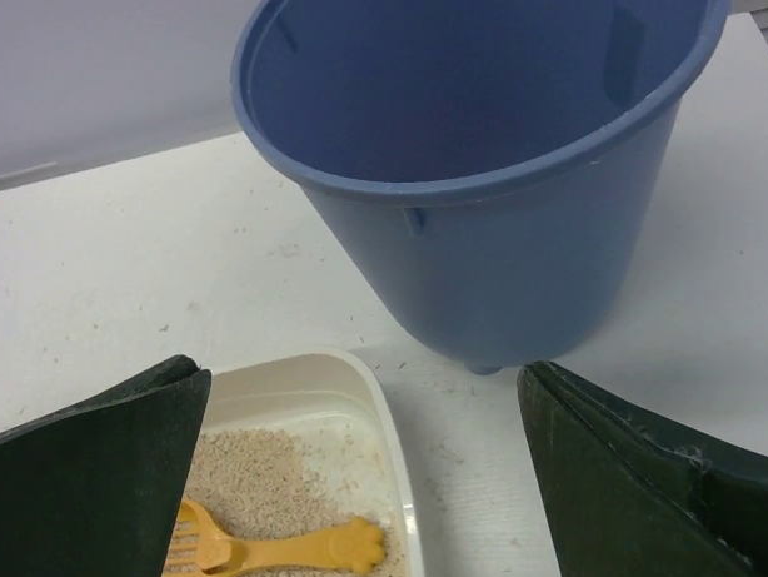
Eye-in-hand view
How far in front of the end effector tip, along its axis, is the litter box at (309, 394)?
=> 0.159 m.
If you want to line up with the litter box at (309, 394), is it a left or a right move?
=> Left.
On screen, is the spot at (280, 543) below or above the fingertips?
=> Below.
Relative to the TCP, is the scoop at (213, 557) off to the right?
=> No.
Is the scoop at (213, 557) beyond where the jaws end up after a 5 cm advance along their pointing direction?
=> No.
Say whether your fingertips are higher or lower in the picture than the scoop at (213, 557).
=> Higher.
